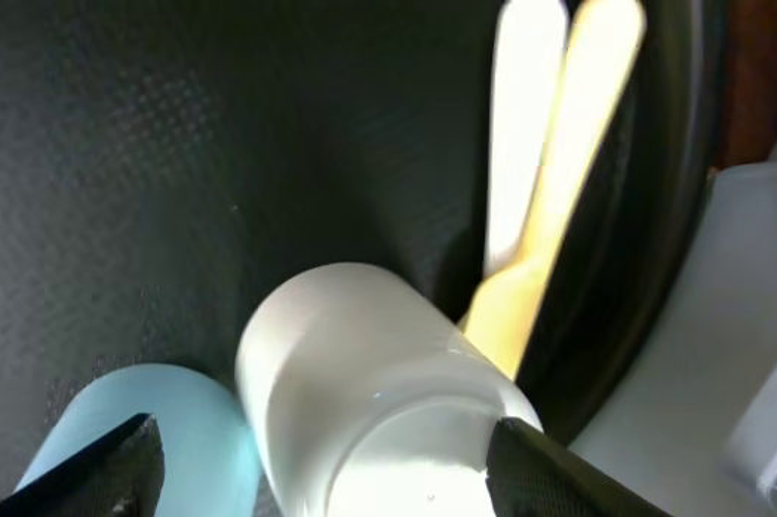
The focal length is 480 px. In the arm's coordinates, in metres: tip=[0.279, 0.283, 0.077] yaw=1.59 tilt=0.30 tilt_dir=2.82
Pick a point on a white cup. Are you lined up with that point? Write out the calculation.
White cup: pixel (372, 400)
Where the gripper would land: (323, 440)
Gap right in the picture: about 0.009 m
Gap up in the picture: about 0.009 m
Picture right, in the arm's axes = (cos(yaw), sin(yaw)) = (cos(1.59), sin(1.59)) = (-0.019, 1.000)
Picture up, in the arm's axes = (-sin(yaw), cos(yaw)) = (-1.000, -0.019)
Move = gap right * picture right + gap up * picture up = 0.009 * (-0.019, 1.000) + 0.009 * (-1.000, -0.019) = (-0.009, 0.009) m
New position = tip + move = (0.279, 0.283) + (-0.009, 0.009) = (0.270, 0.292) m
Length of the move = sqrt((-0.009)^2 + 0.009^2) = 0.013 m
Lined up (within 0.02 m)? 0.013 < 0.02, so yes
